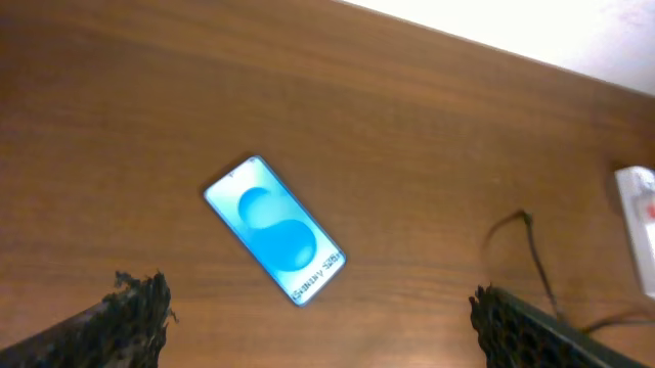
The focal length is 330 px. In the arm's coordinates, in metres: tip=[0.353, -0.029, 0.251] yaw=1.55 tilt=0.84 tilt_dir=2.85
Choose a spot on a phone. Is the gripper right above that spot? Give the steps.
Phone: pixel (290, 244)
Where the gripper would land: (250, 302)
Error right in the picture ≈ 0.036 m
Error up in the picture ≈ 0.059 m
Picture right, in the arm's axes = (cos(yaw), sin(yaw)) = (cos(1.55), sin(1.55)) = (0.021, 1.000)
Picture up, in the arm's axes = (-sin(yaw), cos(yaw)) = (-1.000, 0.021)
Move = error right × picture right + error up × picture up = 0.036 × (0.021, 1.000) + 0.059 × (-1.000, 0.021) = (-0.058, 0.037) m
New position = tip + move = (0.353, -0.029) + (-0.058, 0.037) = (0.295, 0.008) m
Length of the move = √((-0.058)² + 0.037²) = 0.069 m
Lined up (within 0.02 m)? 0.069 ≥ 0.02, so no
